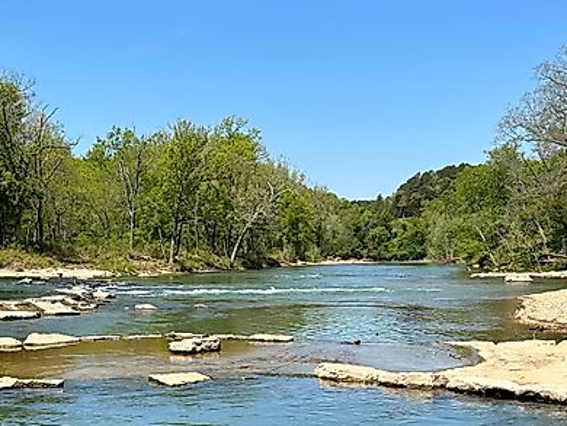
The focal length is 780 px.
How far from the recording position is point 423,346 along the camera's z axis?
22.1m

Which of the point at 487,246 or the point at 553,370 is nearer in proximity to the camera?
the point at 553,370

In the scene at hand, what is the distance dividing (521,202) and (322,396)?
205ft

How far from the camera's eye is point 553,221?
7315 centimetres

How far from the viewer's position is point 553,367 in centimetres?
1695

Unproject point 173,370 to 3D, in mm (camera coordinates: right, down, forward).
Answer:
(-2523, 3607, 17490)

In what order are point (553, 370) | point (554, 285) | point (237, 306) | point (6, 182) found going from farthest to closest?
point (6, 182), point (554, 285), point (237, 306), point (553, 370)

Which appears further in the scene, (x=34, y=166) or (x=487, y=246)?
(x=487, y=246)

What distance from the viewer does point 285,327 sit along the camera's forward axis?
2696cm

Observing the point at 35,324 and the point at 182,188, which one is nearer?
the point at 35,324

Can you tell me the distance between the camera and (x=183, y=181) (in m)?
73.3

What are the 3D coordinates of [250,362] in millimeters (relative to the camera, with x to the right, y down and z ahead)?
(-805, 3652, 18717)

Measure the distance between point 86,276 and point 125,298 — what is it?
60.0ft

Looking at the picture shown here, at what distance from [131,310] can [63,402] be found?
18.0 m

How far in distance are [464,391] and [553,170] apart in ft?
195

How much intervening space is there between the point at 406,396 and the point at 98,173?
219 feet

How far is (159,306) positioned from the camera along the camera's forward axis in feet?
112

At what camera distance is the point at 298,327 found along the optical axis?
27008mm

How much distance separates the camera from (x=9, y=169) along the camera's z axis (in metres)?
64.3

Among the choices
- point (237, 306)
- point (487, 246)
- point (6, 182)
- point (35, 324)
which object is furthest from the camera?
point (487, 246)

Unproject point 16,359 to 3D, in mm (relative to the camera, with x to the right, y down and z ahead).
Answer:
(-6449, 3536, 18078)

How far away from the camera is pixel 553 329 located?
2623 centimetres

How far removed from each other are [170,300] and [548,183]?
43.0 meters
